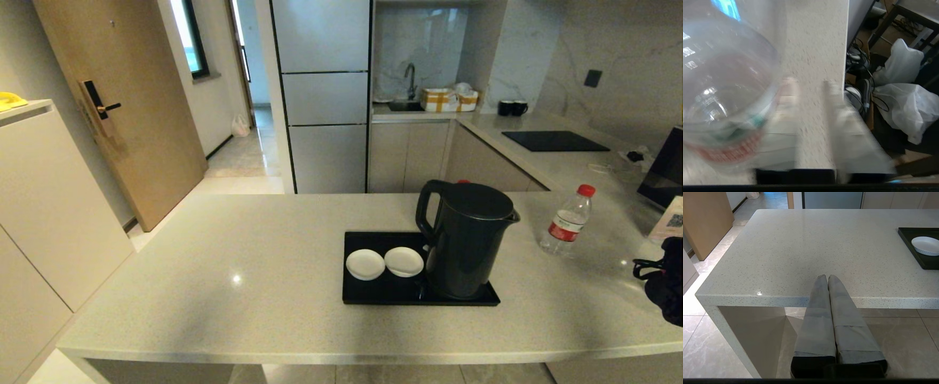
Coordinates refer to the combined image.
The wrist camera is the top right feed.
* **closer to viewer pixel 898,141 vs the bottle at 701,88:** bottle at 701,88
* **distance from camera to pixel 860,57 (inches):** 38.5
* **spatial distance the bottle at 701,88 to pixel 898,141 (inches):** 37.7
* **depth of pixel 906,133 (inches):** 34.4
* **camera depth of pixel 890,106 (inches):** 35.7
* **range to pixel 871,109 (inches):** 33.0
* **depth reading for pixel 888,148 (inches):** 34.6
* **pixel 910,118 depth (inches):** 31.7
